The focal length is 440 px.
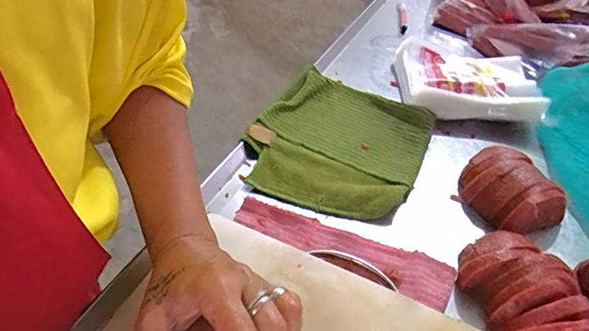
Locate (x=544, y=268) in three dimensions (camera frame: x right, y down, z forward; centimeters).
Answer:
(22.3, 9.1, 39.6)

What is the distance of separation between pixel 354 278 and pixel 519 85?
0.430m

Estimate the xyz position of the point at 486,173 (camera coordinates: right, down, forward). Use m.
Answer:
(0.213, 0.009, 0.494)

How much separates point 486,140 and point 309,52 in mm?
1769

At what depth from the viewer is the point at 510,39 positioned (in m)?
0.776

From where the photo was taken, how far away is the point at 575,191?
54.3 cm

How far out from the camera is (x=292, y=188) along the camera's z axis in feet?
1.584

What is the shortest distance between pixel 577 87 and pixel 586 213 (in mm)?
240

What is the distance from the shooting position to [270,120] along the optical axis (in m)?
0.546

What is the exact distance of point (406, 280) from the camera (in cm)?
41.5

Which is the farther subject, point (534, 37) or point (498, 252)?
point (534, 37)

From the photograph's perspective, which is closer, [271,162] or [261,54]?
[271,162]

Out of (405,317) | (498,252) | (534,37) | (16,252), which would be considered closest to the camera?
(16,252)

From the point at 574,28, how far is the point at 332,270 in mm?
650

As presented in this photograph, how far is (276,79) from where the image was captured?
81.88 inches

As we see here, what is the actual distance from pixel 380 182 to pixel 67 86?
13.91 inches

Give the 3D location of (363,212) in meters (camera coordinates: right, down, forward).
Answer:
(0.073, 0.050, 0.466)

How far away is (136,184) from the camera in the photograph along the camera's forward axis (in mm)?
356

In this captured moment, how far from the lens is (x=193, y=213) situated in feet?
1.140

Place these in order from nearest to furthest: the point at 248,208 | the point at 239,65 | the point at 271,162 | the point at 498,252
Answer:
1. the point at 498,252
2. the point at 248,208
3. the point at 271,162
4. the point at 239,65

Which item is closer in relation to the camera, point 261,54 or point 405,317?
point 405,317

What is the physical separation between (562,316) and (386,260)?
150mm

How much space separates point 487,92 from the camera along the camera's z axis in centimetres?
62.2
